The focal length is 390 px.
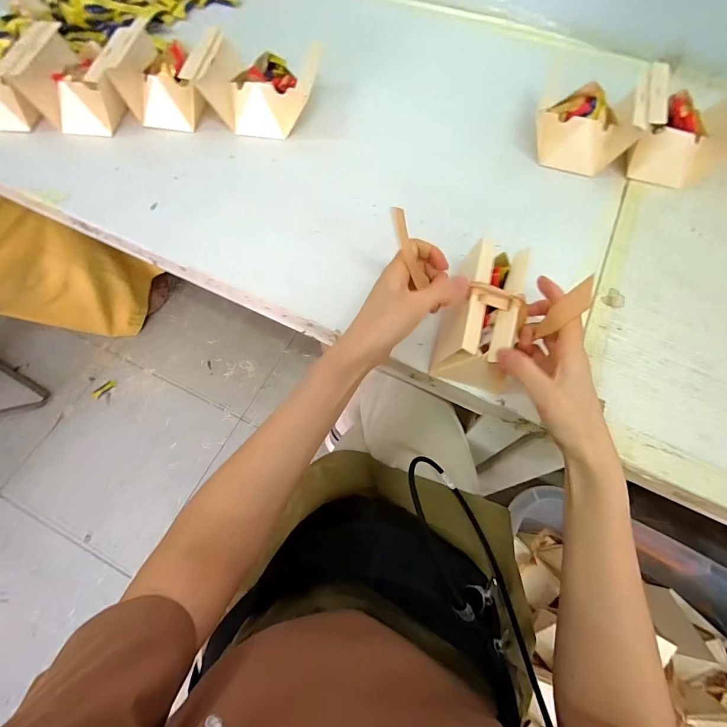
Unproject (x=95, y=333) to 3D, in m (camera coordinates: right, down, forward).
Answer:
(-0.783, -0.087, 1.151)

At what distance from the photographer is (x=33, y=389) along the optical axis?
110.6 cm

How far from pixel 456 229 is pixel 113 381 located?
3.558 feet

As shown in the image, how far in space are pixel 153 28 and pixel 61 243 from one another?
0.484m

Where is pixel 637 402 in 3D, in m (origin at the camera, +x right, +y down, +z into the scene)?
(0.275, 0.039, 0.394)

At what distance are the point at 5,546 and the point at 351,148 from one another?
118.9 centimetres

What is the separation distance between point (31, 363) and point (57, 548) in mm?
561

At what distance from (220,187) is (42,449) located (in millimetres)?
979

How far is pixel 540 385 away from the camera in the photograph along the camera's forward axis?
1.005ft

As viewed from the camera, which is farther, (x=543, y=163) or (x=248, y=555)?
(x=543, y=163)

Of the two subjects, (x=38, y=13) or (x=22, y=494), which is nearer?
(x=38, y=13)

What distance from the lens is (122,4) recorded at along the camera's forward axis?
0.657m

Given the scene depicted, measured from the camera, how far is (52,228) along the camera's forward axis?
840 mm

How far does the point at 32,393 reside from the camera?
1.103 metres

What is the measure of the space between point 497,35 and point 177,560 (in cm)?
80.7

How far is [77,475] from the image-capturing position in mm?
1015

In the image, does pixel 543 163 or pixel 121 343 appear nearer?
pixel 543 163

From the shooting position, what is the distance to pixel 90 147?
1.782 ft

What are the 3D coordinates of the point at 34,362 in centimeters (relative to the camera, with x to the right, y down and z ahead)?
(-98.2, -0.3, 117.3)

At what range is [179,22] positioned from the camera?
67.9 centimetres

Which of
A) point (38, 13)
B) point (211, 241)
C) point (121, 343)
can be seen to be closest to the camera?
point (211, 241)

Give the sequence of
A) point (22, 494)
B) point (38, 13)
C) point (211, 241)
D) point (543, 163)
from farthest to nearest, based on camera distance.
point (22, 494) > point (38, 13) > point (543, 163) > point (211, 241)

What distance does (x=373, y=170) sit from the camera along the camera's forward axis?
525 mm
